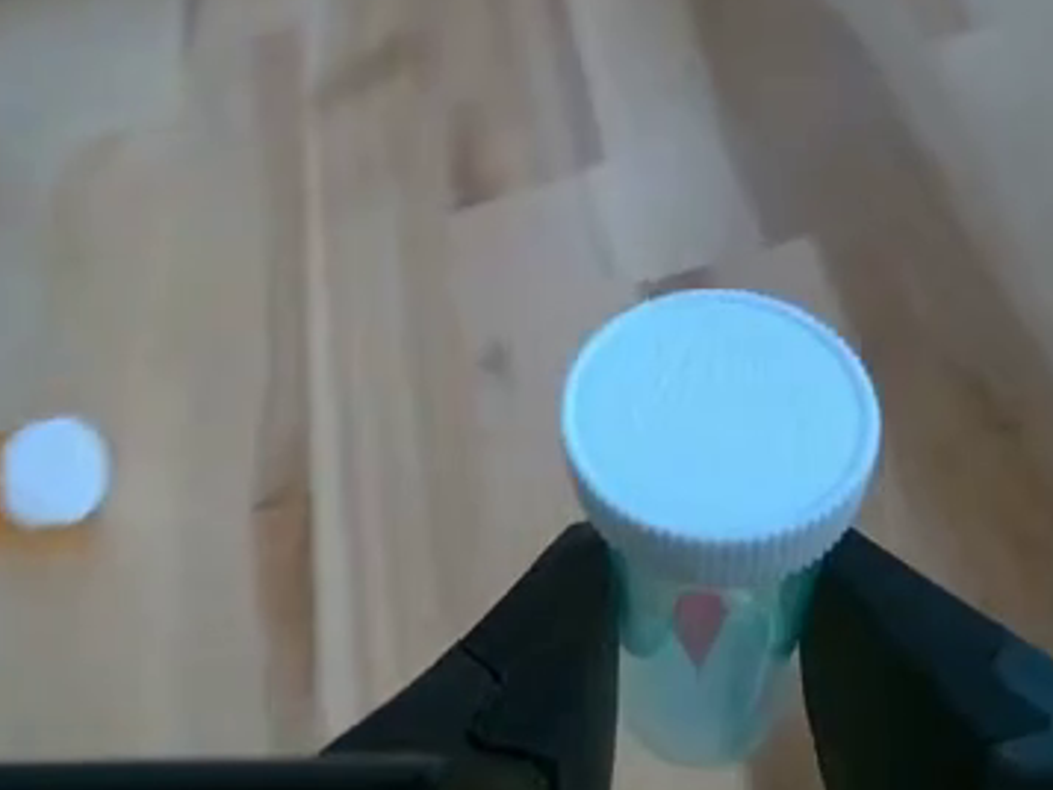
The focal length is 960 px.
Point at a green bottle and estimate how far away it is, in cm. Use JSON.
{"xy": [712, 526], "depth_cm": 7.4}
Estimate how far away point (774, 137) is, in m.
0.243
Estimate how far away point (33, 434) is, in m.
0.232
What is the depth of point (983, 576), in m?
0.186
